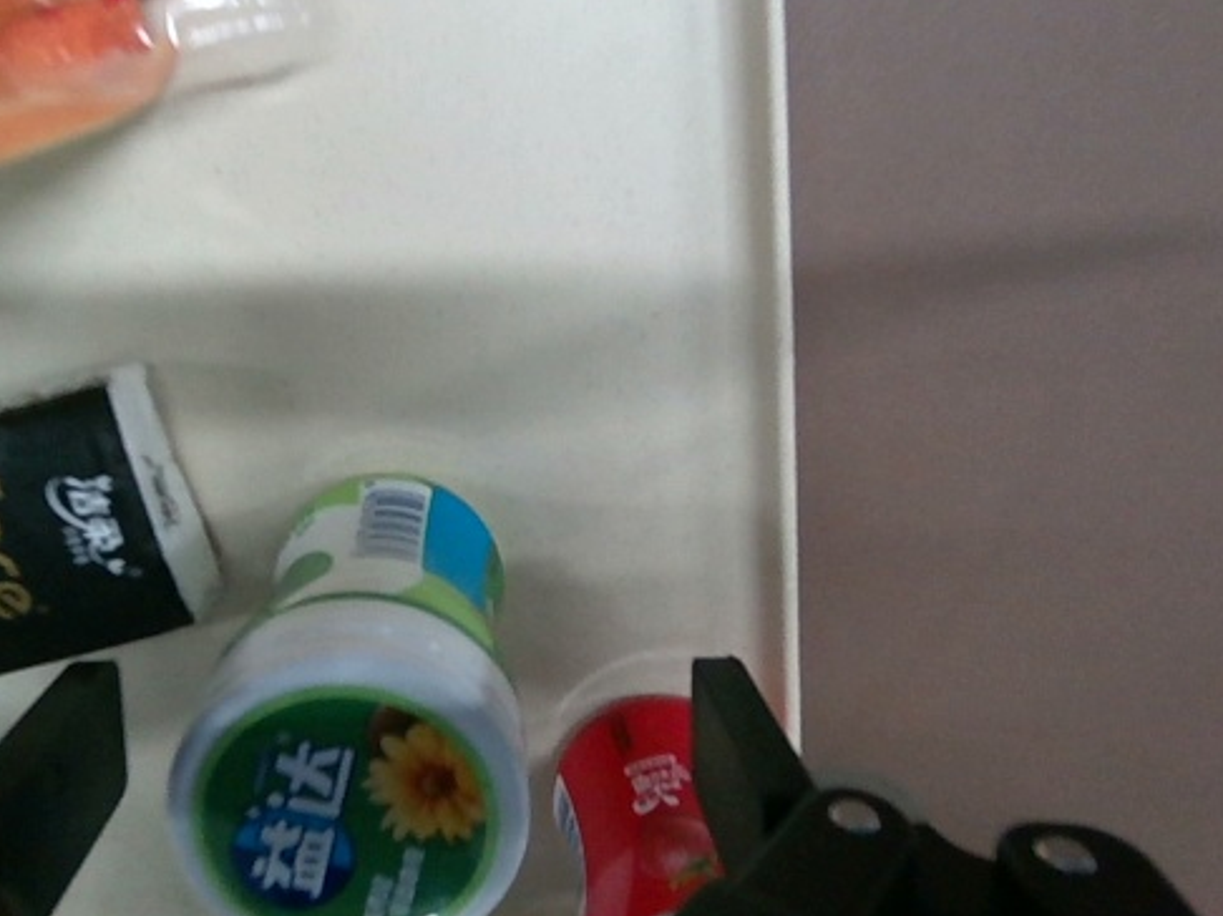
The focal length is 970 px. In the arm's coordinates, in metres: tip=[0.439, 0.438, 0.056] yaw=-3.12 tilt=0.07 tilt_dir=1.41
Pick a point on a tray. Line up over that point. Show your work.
Tray: at (491, 109)
Spot straight below the gripper: (415, 669)
Error right in the image ≈ 0.013 m
Error up in the image ≈ 0.089 m
Image right, in the arm's axes = (cos(yaw), sin(yaw)) = (cos(-3.12), sin(-3.12)) = (-1.000, -0.022)
Image up, in the arm's axes = (-sin(yaw), cos(yaw)) = (0.022, -1.000)
Move = error right * image right + error up * image up = 0.013 * (-1.000, -0.022) + 0.089 * (0.022, -1.000) = (-0.011, -0.089) m
Target = tip + move = (0.439, 0.438) + (-0.011, -0.089) = (0.428, 0.349) m
Distance to move = sqrt((-0.011)^2 + (-0.089)^2) = 0.090 m
Lined up already (within 0.02 m)? 0.090 >= 0.02, so no
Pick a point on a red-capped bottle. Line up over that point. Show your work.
Red-capped bottle: at (627, 819)
Spot straight below the gripper: (415, 669)
Error right in the image ≈ 0.039 m
Error up in the image ≈ -0.053 m
Image right, in the arm's axes = (cos(yaw), sin(yaw)) = (cos(-3.12), sin(-3.12)) = (-1.000, -0.022)
Image up, in the arm's axes = (-sin(yaw), cos(yaw)) = (0.022, -1.000)
Move = error right * image right + error up * image up = 0.039 * (-1.000, -0.022) + (-0.053) * (0.022, -1.000) = (-0.040, 0.052) m
Target = tip + move = (0.439, 0.438) + (-0.040, 0.052) = (0.399, 0.490) m
Distance to move = sqrt((-0.040)^2 + 0.052^2) = 0.066 m
Lined up already (within 0.02 m)? 0.066 >= 0.02, so no
